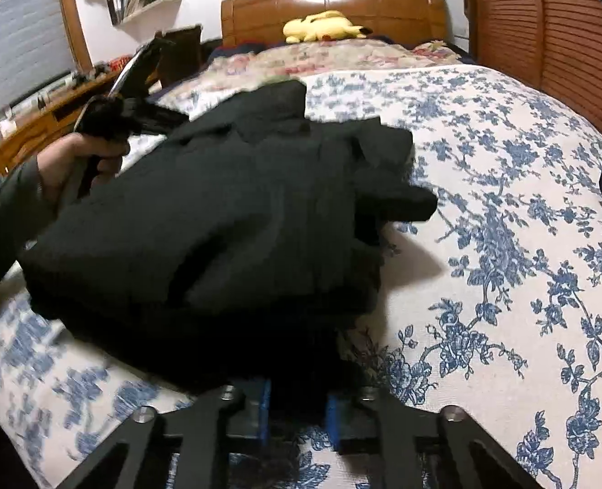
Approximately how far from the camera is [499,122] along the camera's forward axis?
0.932 feet

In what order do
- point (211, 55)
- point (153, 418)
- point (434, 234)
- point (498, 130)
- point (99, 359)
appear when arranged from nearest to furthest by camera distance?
1. point (153, 418)
2. point (99, 359)
3. point (434, 234)
4. point (498, 130)
5. point (211, 55)

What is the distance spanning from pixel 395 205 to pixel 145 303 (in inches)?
4.67

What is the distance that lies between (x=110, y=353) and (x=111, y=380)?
0.017 meters

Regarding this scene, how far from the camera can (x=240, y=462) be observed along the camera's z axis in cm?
8.7

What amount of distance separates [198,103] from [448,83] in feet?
1.835

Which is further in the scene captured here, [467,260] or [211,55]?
[211,55]

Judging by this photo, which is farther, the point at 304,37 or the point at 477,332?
the point at 304,37

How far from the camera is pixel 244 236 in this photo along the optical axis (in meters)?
0.095

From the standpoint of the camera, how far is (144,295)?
0.091 metres

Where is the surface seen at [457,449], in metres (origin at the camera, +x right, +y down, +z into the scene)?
(0.041, 0.051, 0.049)

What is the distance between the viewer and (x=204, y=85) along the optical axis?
0.886 meters

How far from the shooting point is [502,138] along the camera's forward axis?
0.256 meters

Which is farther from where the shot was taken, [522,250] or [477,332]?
[522,250]

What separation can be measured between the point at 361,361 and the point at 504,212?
0.162m

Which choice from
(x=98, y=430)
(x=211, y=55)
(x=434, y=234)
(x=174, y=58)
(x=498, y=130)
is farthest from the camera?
(x=211, y=55)

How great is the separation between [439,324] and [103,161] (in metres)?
0.310

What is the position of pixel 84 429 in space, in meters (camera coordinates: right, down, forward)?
(-0.117, 0.095, 0.091)

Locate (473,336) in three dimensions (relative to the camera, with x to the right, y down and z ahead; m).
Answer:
(0.084, 0.042, 0.112)

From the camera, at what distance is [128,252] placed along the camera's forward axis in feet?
0.305

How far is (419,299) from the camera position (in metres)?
0.134

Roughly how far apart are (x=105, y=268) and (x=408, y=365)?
13.7cm

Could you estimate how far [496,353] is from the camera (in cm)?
10.2
